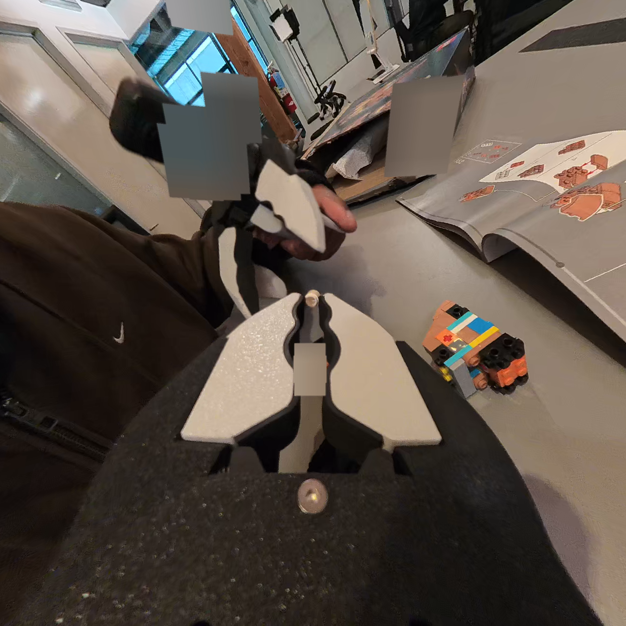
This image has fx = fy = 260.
Question: From the camera, how far is point x=46, y=77, in cm?
Answer: 206.5

Question: Taking depth into account, what's the distance between point x=46, y=77 and point x=490, y=299, in cm?
Answer: 344.3

Question: how much behind point x=611, y=371 is point x=42, y=115
Measure in cm.
Answer: 177.5

Question: Find the distance between point x=7, y=292 and the camera. Measure in cm.
Answer: 21.7

Question: Tell me how far it is between point x=457, y=413 and point x=558, y=78. Measure in cm.
Answer: 48.4

Question: Work out which of point x=558, y=78 and point x=457, y=413 is closer to the camera.
Answer: point x=457, y=413

Question: how about point x=490, y=299, is it farther than 40cm from the camera
Yes or no?
Answer: No

